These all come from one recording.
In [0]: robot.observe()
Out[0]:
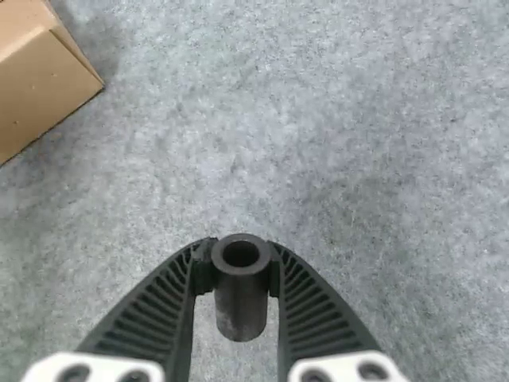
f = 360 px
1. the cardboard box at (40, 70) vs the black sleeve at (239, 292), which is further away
the cardboard box
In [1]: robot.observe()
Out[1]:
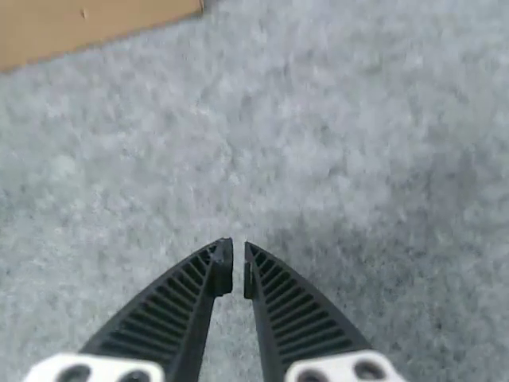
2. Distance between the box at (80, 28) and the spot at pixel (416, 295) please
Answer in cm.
24.2 centimeters
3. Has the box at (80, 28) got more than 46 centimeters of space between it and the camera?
no
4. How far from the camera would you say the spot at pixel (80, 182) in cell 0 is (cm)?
27.2 centimeters
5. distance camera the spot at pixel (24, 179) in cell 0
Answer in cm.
28.2 centimeters
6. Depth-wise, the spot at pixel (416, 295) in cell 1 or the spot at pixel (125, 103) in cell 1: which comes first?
the spot at pixel (416, 295) in cell 1
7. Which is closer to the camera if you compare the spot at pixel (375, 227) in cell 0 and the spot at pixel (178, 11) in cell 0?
the spot at pixel (375, 227) in cell 0
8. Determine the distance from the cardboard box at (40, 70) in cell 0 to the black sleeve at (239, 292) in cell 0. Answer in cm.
23.7 centimeters
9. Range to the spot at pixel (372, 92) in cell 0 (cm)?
25.6 centimeters
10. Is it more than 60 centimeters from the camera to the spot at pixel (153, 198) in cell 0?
no
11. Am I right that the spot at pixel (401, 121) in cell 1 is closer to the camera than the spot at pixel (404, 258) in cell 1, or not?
no
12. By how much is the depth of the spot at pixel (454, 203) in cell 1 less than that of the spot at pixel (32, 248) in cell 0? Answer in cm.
8.5 centimeters
